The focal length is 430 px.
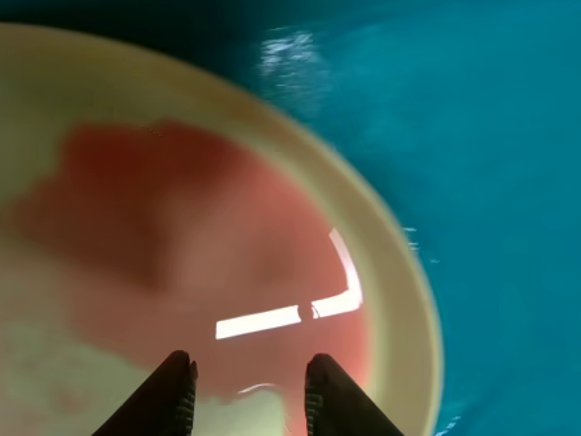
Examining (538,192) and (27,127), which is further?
(538,192)

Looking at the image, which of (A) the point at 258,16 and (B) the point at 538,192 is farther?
(B) the point at 538,192

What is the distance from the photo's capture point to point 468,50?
0.103 meters

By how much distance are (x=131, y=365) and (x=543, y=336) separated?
129mm

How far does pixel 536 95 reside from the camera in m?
0.111

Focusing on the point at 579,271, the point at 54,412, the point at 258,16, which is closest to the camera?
the point at 258,16

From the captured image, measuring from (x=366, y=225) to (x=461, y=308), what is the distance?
4.4cm

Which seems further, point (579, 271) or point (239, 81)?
point (579, 271)

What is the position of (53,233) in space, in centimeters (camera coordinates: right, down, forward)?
(-5.8, 0.4, 10.0)

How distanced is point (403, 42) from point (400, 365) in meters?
0.092

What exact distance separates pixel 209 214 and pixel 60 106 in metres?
0.042

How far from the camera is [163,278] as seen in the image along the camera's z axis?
0.357 ft

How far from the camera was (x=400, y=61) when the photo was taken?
0.101 meters

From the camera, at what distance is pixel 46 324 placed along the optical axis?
0.352 ft

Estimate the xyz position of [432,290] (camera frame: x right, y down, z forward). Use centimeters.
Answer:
(4.1, 2.1, 12.8)

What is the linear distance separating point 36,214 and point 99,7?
49mm

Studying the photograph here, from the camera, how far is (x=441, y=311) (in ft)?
0.434

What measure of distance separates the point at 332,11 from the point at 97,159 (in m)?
0.062

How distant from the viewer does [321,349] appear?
0.125 metres

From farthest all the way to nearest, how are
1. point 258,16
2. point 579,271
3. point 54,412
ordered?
1. point 579,271
2. point 54,412
3. point 258,16

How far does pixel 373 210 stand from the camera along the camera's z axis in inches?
4.50

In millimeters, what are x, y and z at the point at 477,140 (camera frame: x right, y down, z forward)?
(47, -19, 113)

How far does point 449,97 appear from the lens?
10.7cm
